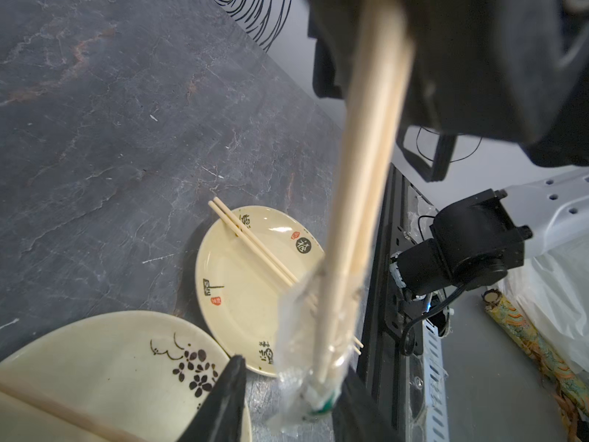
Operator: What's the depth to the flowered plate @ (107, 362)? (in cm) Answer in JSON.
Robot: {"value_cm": 14.4}
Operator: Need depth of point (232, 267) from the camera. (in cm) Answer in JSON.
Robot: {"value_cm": 22.4}
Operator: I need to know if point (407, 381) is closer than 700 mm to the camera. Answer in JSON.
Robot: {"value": true}
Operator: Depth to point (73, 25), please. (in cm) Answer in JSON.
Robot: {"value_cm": 25.5}
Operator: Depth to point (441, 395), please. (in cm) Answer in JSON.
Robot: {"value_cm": 30.4}
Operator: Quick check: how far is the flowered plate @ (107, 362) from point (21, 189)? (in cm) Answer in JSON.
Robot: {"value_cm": 12.7}
